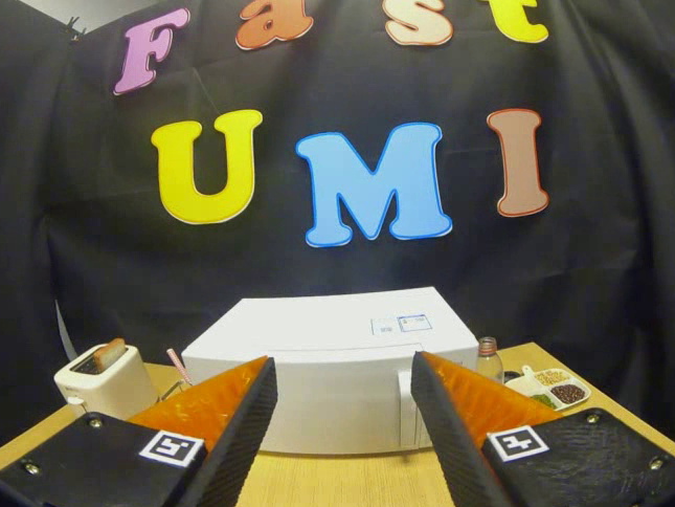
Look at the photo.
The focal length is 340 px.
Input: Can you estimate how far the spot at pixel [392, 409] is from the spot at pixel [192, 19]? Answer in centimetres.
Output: 118.1 cm
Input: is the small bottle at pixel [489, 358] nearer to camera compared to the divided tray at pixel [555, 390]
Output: yep
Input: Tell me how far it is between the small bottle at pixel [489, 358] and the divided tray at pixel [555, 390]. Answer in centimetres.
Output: 25.0 cm
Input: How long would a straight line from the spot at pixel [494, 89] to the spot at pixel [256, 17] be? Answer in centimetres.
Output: 67.8 cm
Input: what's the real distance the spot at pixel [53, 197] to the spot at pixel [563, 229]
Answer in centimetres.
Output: 142.4 cm
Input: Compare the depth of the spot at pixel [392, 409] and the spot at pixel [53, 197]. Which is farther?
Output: the spot at pixel [53, 197]
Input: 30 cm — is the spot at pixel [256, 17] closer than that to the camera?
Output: nope
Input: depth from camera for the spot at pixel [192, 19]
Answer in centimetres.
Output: 71.6 cm
